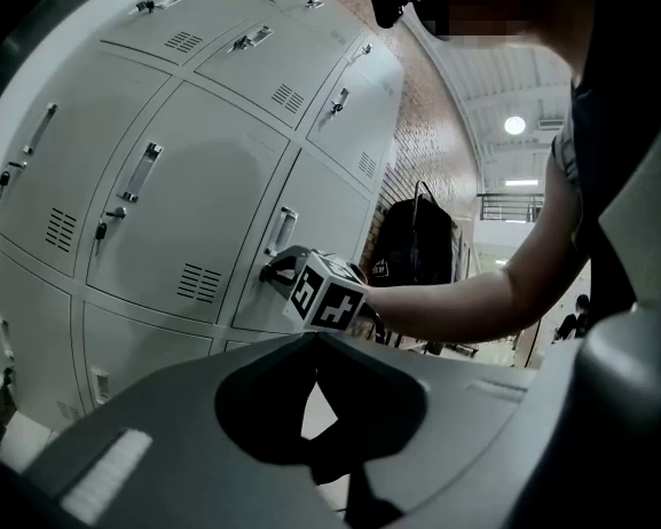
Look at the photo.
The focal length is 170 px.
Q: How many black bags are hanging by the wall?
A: Just one
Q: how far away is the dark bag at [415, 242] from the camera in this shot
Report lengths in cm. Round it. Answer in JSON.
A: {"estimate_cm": 108}
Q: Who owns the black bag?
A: I can't tell from the photo who owns the bag.
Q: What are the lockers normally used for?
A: Storing belongings securely
